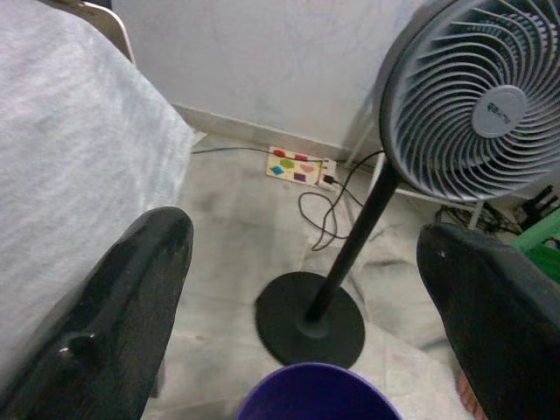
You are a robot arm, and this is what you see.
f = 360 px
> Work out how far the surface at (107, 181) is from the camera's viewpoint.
Roughly 16.7 cm.
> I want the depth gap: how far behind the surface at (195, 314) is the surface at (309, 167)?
Roughly 53.7 cm.
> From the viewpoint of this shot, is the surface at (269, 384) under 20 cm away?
No.
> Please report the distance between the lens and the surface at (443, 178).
Roughly 46.3 cm.
